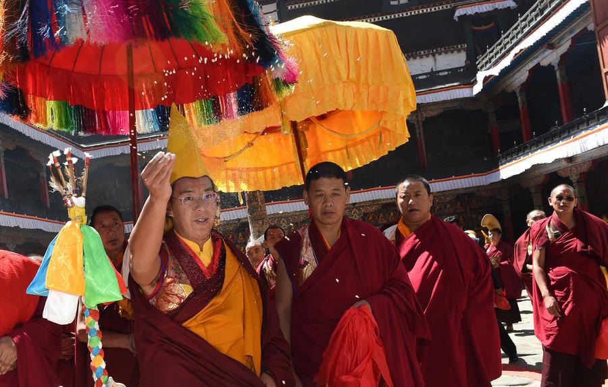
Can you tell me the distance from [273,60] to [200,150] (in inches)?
76.0

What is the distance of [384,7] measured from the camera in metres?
23.3

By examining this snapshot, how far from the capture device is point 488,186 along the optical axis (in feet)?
64.7

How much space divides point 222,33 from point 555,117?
19.6 m

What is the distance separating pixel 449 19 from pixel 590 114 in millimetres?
11155

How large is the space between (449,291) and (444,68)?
20102 mm

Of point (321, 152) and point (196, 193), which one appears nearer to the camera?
point (196, 193)

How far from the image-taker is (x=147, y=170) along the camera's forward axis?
2.06 metres

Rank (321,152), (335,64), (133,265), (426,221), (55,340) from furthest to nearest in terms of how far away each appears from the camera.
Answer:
(321,152) > (426,221) > (335,64) > (55,340) > (133,265)

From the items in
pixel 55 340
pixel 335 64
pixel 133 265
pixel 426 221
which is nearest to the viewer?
pixel 133 265

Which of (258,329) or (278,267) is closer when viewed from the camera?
(258,329)

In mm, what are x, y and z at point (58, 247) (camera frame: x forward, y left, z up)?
(1957, 823, -181)

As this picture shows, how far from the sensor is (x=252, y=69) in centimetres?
325

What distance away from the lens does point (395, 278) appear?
3.21 m

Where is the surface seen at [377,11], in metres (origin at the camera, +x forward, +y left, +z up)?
(23.81, -2.99, 7.43)

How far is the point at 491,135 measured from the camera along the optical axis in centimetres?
2077

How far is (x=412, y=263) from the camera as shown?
13.5 ft

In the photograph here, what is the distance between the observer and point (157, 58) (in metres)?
3.47

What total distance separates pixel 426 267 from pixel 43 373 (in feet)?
8.00

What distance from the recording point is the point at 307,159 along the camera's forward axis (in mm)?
5148

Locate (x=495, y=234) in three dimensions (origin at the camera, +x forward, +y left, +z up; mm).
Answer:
(8930, -2927, -620)

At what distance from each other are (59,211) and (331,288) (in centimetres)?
2031

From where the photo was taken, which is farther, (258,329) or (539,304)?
(539,304)
